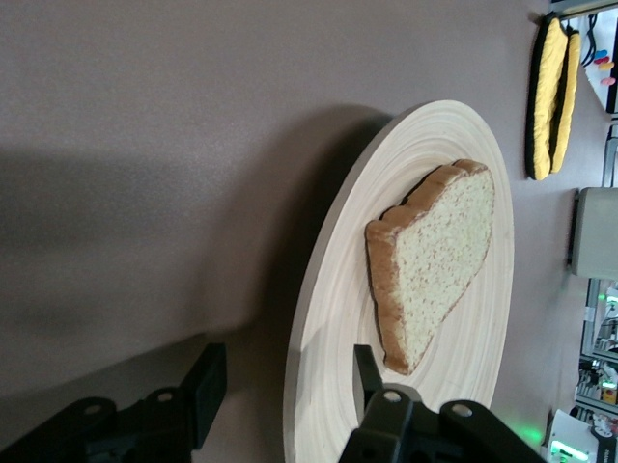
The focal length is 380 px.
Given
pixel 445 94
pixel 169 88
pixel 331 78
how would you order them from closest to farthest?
pixel 169 88
pixel 331 78
pixel 445 94

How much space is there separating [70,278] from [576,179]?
3.966ft

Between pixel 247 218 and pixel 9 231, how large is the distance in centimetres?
9.1

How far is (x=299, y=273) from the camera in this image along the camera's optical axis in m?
0.21

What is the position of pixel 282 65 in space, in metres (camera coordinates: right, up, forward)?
(-0.015, 0.086, 0.187)

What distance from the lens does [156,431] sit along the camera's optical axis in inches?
3.64

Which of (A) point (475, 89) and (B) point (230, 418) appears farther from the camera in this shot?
(A) point (475, 89)

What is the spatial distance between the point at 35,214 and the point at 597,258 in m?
1.22

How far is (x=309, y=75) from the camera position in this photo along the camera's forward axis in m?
0.20

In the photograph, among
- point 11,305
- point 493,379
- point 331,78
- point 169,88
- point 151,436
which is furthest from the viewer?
point 493,379

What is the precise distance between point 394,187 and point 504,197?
16.2 cm

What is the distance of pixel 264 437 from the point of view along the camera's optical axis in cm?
20.3

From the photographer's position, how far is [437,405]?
320 millimetres

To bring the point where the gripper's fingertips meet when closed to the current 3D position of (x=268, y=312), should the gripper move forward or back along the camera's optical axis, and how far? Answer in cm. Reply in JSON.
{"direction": "forward", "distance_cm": 3.3}

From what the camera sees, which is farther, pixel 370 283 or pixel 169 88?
pixel 370 283

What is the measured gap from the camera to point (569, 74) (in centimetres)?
60.3

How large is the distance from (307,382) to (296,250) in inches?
2.83

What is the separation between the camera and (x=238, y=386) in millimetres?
186

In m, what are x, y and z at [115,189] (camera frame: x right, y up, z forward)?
(-0.071, 0.017, 0.134)

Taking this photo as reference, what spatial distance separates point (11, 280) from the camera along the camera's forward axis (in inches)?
4.49

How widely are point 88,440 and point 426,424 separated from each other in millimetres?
93

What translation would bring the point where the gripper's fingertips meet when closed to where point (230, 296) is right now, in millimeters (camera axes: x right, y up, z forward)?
(-28, 33, 13)

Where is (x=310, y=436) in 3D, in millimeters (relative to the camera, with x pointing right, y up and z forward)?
(-1, -95, 175)

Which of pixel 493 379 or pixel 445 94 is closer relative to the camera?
pixel 445 94

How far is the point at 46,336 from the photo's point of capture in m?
0.12

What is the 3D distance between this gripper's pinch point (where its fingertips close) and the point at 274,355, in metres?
0.04

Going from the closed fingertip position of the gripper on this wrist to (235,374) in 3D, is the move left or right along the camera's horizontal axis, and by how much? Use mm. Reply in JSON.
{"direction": "left", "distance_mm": 28}
